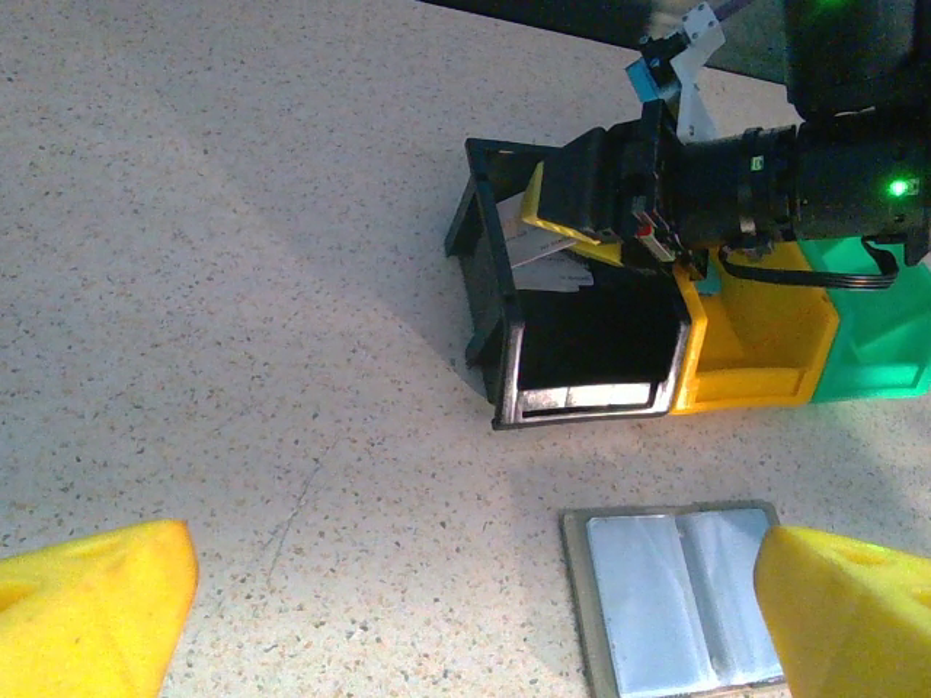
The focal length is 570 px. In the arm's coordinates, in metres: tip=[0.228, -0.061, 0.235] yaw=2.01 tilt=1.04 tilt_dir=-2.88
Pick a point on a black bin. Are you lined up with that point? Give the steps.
Black bin: at (597, 352)
Where the gripper would land if lowered straight down: (342, 638)
Error right in the picture: about 0.155 m
Error up in the picture: about 0.186 m
Picture right, in the arm's axes = (cos(yaw), sin(yaw)) = (cos(2.01), sin(2.01)) = (-0.425, 0.905)
Picture up, in the arm's axes = (-sin(yaw), cos(yaw)) = (-0.905, -0.425)
Move = error right * picture right + error up * picture up = 0.155 * (-0.425, 0.905) + 0.186 * (-0.905, -0.425) = (-0.234, 0.061) m
New position = tip + move = (0.228, -0.061) + (-0.234, 0.061) = (-0.006, 0.000) m
Length of the move = sqrt((-0.234)^2 + 0.061^2) = 0.242 m
Lined up (within 0.02 m)? 0.242 >= 0.02, so no
